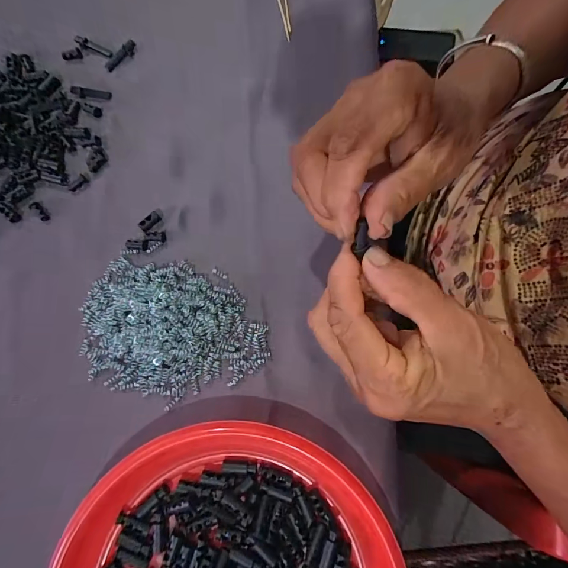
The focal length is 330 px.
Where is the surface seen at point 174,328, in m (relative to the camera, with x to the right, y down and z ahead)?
(-0.084, 0.034, 0.252)

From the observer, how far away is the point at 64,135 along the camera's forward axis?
11.32 inches

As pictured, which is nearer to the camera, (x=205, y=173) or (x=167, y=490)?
(x=167, y=490)

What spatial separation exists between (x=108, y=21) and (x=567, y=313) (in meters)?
0.521

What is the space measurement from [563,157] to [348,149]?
150mm

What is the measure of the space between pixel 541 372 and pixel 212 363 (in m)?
0.226

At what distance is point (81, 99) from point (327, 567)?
0.416 meters

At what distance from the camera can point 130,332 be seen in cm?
25.6

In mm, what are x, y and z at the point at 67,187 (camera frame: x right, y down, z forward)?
(-185, -82, 283)

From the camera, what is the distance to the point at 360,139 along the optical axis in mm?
143

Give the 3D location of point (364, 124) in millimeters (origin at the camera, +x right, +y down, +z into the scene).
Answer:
(35, -69, 143)

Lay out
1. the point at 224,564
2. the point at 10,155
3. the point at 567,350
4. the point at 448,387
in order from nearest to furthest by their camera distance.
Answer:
the point at 448,387, the point at 567,350, the point at 224,564, the point at 10,155

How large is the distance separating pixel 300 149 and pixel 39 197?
0.803ft

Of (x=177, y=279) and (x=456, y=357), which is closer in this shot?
(x=456, y=357)

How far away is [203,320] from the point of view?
10.17 inches

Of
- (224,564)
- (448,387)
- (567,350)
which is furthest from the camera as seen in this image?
(224,564)

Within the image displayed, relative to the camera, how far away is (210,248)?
274mm

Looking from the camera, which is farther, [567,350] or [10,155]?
[10,155]

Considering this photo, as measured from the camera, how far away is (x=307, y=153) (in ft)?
0.546

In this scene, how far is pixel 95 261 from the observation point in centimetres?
28.4

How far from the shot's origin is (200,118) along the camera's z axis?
29.4 centimetres

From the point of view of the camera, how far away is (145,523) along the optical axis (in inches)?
9.13

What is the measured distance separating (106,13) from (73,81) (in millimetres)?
144
